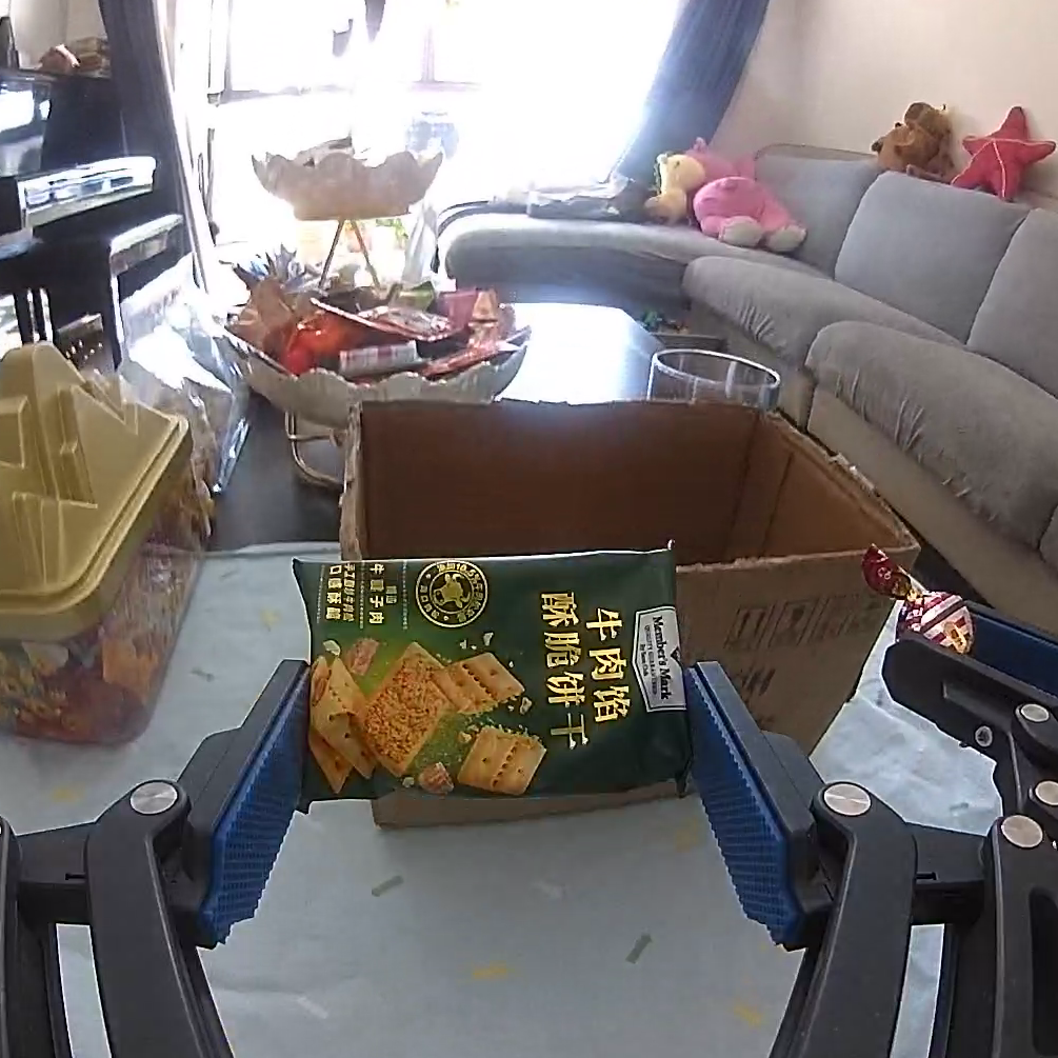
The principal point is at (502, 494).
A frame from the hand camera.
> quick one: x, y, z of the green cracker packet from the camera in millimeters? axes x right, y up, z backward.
(5, -31, -115)
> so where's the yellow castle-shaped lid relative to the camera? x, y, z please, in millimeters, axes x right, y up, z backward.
(-214, -6, -253)
